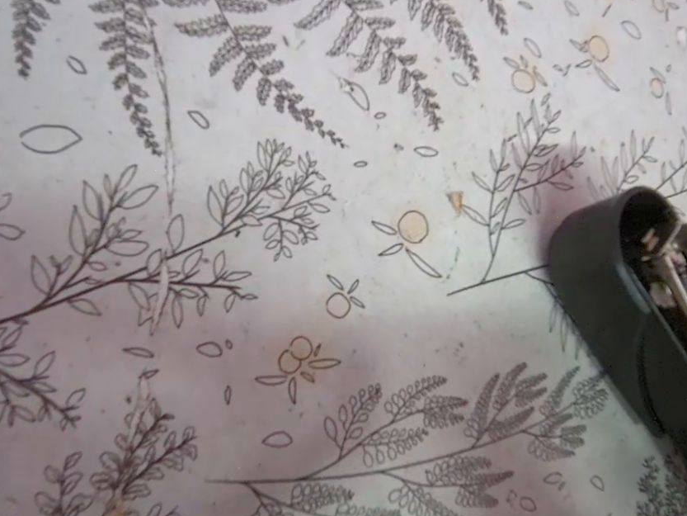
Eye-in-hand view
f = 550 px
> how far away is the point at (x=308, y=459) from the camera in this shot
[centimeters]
12.4 cm
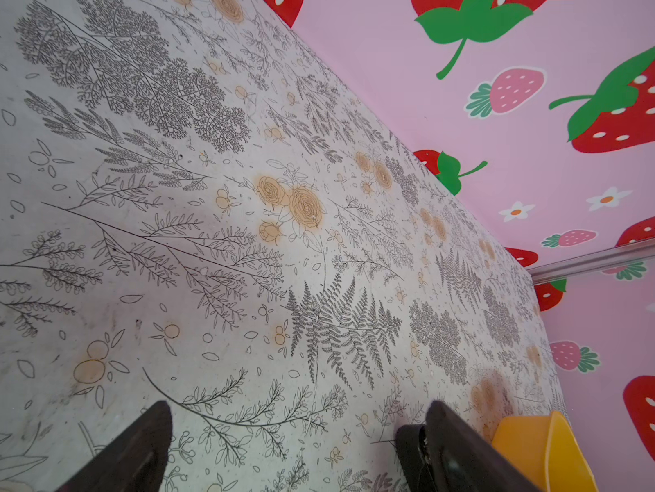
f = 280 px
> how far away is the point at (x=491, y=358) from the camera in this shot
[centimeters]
45.8 cm
